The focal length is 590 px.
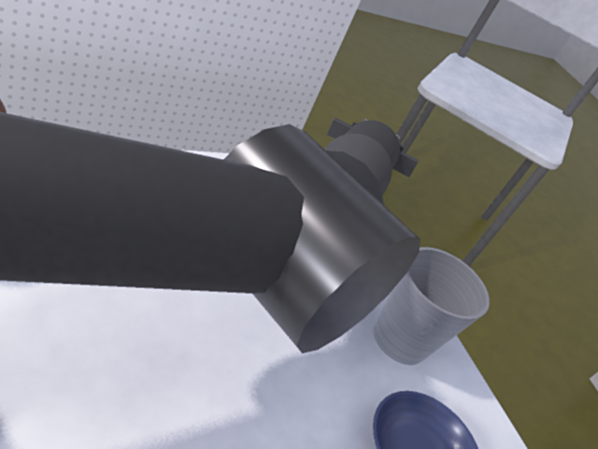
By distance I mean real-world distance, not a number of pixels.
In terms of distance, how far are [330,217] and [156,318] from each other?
253mm

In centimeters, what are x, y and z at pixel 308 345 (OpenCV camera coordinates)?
(0.6, 7.8, 38.0)

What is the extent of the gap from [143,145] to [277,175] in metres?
0.088

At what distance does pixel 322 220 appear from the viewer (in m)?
0.349

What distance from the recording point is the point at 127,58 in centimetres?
79.0

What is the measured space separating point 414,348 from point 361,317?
0.621ft

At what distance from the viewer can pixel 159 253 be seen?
0.294m

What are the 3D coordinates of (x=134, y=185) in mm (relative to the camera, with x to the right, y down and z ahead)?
(-80, -19, 282)

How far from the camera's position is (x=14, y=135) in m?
0.253

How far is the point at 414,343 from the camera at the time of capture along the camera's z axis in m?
0.582

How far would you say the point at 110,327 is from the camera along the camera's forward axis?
0.508 m

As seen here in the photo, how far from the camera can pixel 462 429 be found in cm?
55.0

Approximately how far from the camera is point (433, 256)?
1.999 feet

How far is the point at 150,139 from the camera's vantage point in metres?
0.902

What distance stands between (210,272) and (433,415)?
33.2 centimetres

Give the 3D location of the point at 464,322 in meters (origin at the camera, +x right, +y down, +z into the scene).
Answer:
(0.152, 0.089, 0.550)
